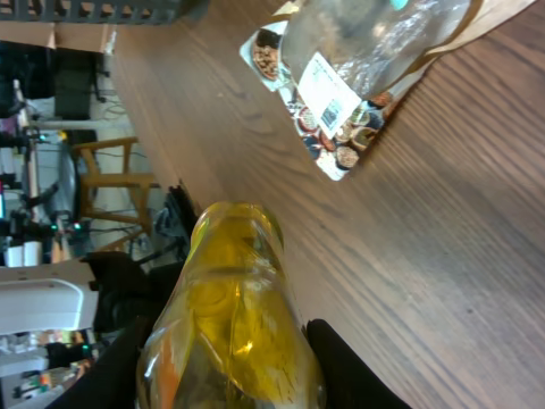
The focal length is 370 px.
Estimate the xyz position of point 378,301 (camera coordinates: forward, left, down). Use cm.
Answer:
(29.9, -8.3, 7.7)

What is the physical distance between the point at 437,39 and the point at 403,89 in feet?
0.113

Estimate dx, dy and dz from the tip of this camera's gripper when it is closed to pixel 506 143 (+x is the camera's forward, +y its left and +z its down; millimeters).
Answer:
(124, -140, -69)

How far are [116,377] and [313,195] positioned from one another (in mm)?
292

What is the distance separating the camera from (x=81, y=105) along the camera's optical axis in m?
3.916

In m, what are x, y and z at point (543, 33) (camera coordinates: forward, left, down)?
(0.201, -0.139, -0.088)

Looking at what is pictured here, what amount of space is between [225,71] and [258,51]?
0.124 metres

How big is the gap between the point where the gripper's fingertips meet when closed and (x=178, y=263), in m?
0.392

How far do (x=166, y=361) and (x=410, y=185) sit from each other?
23.2 cm

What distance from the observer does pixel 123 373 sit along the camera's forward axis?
0.062m

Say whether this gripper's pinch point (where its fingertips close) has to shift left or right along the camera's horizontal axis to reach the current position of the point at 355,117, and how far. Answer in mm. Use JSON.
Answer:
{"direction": "right", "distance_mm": 65}

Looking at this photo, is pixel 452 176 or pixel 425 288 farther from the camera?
pixel 425 288

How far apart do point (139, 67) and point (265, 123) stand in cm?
39.3

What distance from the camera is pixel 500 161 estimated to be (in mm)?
222

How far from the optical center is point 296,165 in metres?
0.356

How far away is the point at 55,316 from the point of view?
37.1cm

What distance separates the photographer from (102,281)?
1.293ft

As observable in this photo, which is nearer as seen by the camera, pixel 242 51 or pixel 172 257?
pixel 242 51

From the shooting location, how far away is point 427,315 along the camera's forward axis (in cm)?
26.9

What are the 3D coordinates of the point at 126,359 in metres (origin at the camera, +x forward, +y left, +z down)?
(0.066, 0.027, 0.029)

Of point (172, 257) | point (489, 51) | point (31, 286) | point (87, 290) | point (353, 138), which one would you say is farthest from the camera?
point (172, 257)

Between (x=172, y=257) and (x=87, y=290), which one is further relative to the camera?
(x=172, y=257)

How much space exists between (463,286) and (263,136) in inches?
9.13

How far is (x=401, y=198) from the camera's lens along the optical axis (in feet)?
0.899

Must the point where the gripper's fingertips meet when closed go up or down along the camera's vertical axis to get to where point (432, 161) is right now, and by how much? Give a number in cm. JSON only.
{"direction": "up", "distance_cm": 6.3}

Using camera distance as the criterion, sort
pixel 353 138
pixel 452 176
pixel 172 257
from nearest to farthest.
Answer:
pixel 452 176 < pixel 353 138 < pixel 172 257

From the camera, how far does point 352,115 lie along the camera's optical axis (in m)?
0.257
